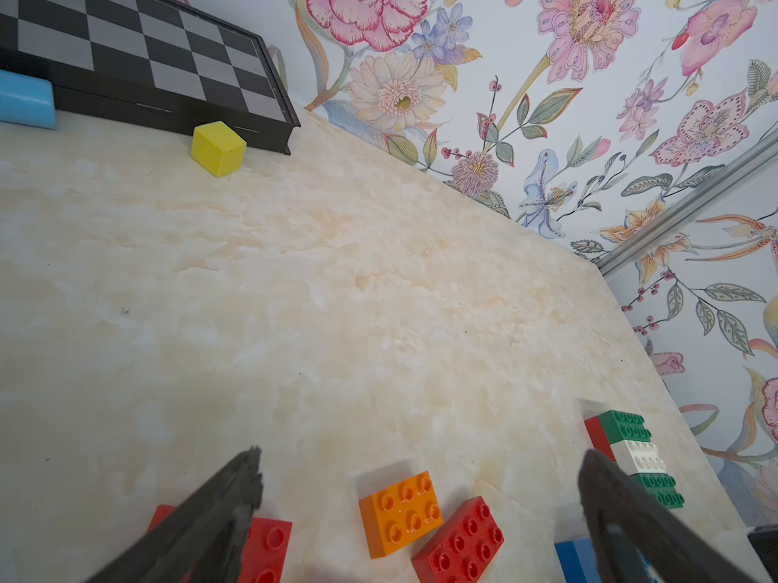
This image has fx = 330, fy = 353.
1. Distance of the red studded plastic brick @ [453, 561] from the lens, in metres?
0.211
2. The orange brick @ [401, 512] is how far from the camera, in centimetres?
21.0
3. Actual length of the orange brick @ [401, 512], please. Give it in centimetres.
5.0
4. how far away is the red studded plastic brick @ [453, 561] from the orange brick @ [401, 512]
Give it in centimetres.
4.5
